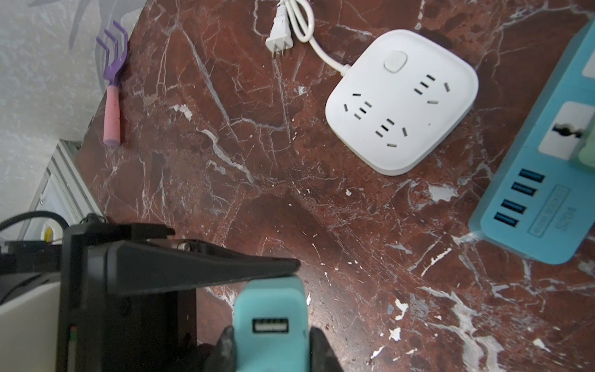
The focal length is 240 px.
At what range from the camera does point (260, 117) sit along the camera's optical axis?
308mm

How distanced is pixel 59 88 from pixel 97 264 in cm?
58.6

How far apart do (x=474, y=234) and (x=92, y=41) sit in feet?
2.227

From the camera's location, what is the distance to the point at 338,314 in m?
0.246

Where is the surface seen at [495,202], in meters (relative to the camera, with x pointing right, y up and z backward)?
(0.138, -0.011, -0.191)

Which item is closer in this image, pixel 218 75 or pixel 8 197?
pixel 218 75

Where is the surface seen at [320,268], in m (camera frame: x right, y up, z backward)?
(0.023, -0.081, -0.258)

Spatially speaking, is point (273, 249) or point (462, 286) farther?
point (273, 249)

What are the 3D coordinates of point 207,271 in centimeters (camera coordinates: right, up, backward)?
(-3.9, -3.4, -10.0)

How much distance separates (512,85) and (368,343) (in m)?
0.239

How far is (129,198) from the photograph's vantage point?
15.19 inches

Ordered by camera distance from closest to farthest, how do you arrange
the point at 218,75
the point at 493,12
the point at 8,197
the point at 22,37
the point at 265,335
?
1. the point at 265,335
2. the point at 493,12
3. the point at 218,75
4. the point at 22,37
5. the point at 8,197

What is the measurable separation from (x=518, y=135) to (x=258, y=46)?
11.01 inches

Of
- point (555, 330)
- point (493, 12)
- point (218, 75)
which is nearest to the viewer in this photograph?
point (555, 330)

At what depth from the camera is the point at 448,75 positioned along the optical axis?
21.2 centimetres

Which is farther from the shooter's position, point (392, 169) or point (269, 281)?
point (392, 169)

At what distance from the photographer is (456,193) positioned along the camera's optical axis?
0.226 m

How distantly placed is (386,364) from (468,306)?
0.085 m

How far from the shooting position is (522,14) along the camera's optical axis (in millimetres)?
227

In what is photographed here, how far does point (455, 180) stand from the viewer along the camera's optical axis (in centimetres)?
22.7

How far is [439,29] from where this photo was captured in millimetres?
248

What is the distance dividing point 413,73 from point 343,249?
15.9 centimetres

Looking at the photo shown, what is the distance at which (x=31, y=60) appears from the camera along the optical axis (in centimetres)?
40.7
